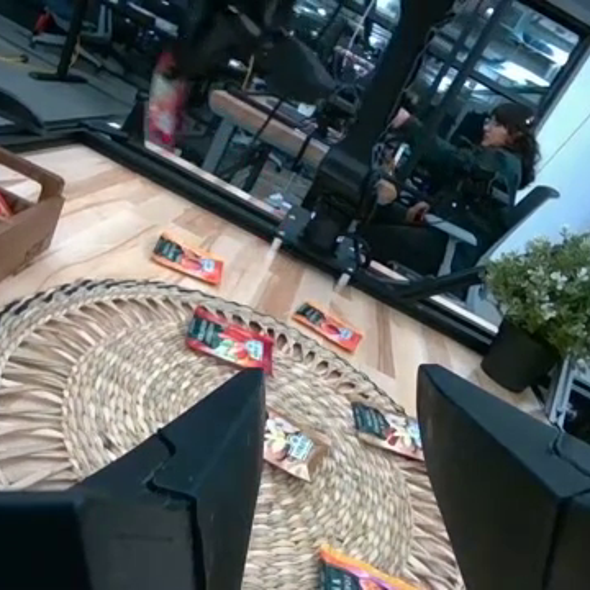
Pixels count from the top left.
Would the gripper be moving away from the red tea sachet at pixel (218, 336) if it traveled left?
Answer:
No
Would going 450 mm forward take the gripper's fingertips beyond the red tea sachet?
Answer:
Yes
